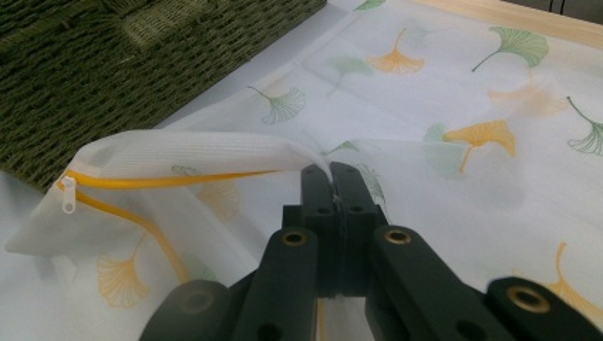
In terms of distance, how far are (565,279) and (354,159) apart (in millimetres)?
149

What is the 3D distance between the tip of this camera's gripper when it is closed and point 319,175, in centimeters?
0.5

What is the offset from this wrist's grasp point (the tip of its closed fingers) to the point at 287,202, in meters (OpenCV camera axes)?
(-0.019, 0.018, 0.126)

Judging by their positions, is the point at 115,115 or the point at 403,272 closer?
the point at 403,272

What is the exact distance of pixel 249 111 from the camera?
30.2cm

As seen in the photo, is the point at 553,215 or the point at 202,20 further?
the point at 202,20

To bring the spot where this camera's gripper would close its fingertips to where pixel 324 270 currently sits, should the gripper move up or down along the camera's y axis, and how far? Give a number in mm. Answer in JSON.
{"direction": "down", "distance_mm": 20}

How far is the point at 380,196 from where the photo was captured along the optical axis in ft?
0.74

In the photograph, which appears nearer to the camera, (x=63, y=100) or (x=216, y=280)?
(x=216, y=280)

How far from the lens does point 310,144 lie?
10.41 inches

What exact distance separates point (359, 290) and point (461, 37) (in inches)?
12.45

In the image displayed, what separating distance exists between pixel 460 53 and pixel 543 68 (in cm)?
7.0

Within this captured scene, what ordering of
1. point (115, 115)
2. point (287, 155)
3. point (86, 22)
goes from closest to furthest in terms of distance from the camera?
point (287, 155) < point (86, 22) < point (115, 115)

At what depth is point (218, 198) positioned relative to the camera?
0.820 ft

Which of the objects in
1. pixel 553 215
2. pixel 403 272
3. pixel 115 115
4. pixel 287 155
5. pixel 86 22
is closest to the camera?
pixel 403 272

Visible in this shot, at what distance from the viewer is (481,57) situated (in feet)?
0.95

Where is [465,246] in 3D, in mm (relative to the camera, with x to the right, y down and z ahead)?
(105, 49, 197)

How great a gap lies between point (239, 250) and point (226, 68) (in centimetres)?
21.0

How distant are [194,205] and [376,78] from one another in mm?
203

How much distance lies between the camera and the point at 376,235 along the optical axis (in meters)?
0.07

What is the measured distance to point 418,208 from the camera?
216mm

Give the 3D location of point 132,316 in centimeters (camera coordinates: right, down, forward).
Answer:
(-11.8, 10.2, 21.5)

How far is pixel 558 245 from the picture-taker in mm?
188

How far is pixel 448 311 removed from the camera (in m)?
0.05

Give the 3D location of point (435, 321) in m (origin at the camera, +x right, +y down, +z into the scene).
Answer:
(0.021, 0.024, 0.048)

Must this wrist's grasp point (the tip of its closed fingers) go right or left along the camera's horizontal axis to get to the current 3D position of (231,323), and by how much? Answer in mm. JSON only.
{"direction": "left", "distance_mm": 21}

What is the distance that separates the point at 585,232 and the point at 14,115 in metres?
0.42
